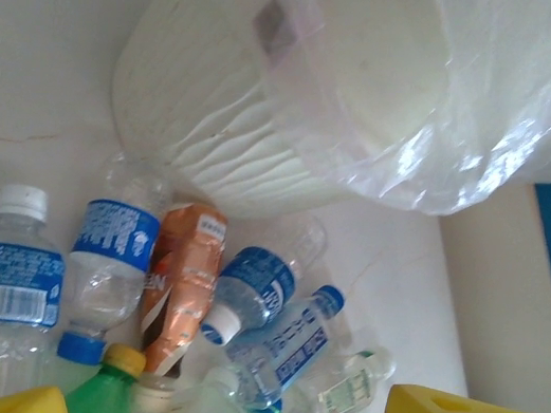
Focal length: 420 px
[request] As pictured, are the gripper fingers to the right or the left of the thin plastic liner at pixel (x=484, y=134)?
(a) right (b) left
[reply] b
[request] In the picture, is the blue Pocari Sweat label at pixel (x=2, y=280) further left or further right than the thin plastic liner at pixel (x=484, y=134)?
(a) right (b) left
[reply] b
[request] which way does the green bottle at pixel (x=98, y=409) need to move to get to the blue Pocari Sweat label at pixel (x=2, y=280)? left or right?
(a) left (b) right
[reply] a
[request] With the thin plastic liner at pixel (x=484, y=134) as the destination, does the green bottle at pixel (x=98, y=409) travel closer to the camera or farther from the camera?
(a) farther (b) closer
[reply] b
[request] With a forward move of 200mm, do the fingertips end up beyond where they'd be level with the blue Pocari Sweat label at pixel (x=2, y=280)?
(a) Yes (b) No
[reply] a
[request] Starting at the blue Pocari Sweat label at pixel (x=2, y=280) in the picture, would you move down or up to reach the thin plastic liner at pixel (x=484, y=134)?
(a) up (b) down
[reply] a
